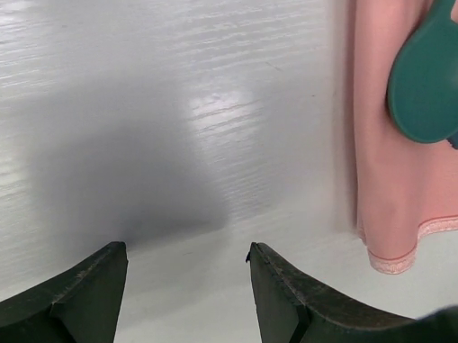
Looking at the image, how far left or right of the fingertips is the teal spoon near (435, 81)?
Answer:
right: 9.7 cm
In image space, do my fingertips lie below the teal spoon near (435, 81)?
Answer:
yes
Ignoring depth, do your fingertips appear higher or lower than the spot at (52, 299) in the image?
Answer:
higher
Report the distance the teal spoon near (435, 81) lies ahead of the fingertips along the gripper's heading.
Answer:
approx. 4.3 cm
